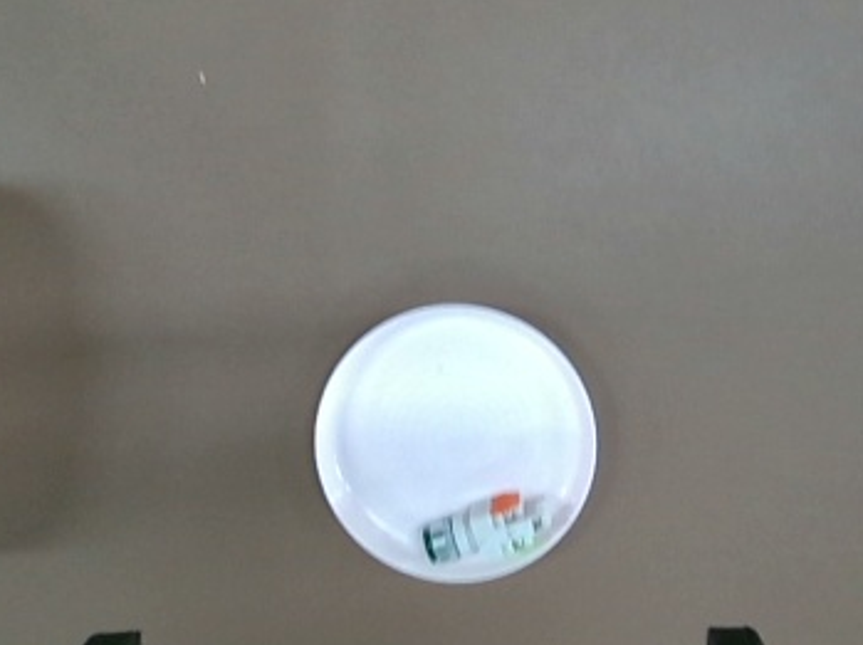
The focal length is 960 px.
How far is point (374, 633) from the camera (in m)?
0.66
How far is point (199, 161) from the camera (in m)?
0.63
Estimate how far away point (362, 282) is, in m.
0.64
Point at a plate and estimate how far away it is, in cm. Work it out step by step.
Location: (451, 408)
Opposite edges: (315, 443), (594, 443)
Span in the image = 594 - 315 = 279 px
True span ~ 18.4 cm
Depth = focal length * true span / span in the image = 960 * 18.4 / 279 = 63.3 cm
